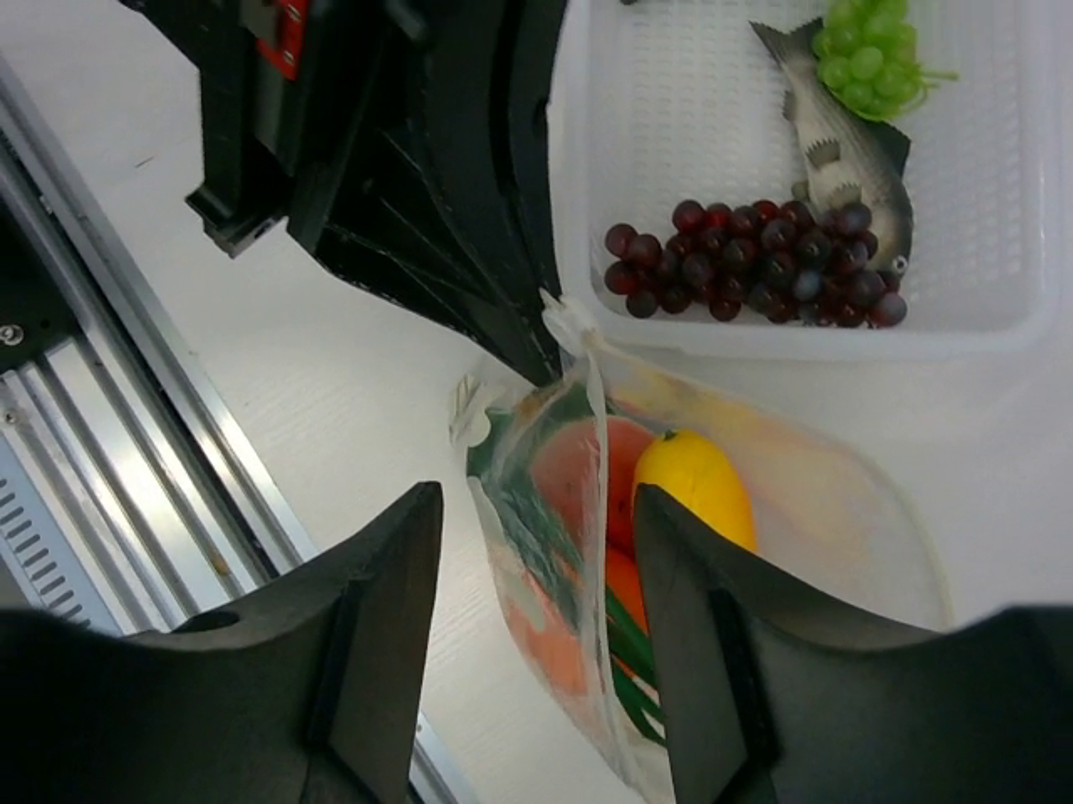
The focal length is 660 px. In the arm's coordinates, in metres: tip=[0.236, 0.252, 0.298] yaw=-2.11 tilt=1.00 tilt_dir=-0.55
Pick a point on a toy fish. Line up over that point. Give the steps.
Toy fish: pixel (839, 151)
Spot straight below the gripper: (536, 496)
Error right in the image ≈ 0.192 m
Error up in the image ≈ 0.214 m
Image right, in the arm's axes = (cos(yaw), sin(yaw)) = (cos(-2.11), sin(-2.11)) = (-0.513, -0.858)
Image up, in the arm's axes = (-sin(yaw), cos(yaw)) = (0.858, -0.513)
Move = error right × image right + error up × image up = 0.192 × (-0.513, -0.858) + 0.214 × (0.858, -0.513) = (0.085, -0.275) m
New position = tip + move = (0.236, 0.252) + (0.085, -0.275) = (0.321, -0.023) m
Length of the move = √(0.085² + (-0.275)²) = 0.288 m
Lined up to begin with (within 0.02 m)? 0.288 ≥ 0.02, so no
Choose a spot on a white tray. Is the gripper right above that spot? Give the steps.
White tray: pixel (973, 319)
Spot straight below the gripper: (536, 496)
Error right in the image ≈ 0.250 m
Error up in the image ≈ 0.098 m
Image right, in the arm's axes = (cos(yaw), sin(yaw)) = (cos(-2.11), sin(-2.11)) = (-0.513, -0.858)
Image up, in the arm's axes = (-sin(yaw), cos(yaw)) = (0.858, -0.513)
Move = error right × image right + error up × image up = 0.250 × (-0.513, -0.858) + 0.098 × (0.858, -0.513) = (-0.044, -0.265) m
New position = tip + move = (0.236, 0.252) + (-0.044, -0.265) = (0.192, -0.013) m
Length of the move = √((-0.044)² + (-0.265)²) = 0.269 m
Lined up (within 0.02 m)? 0.269 ≥ 0.02, so no
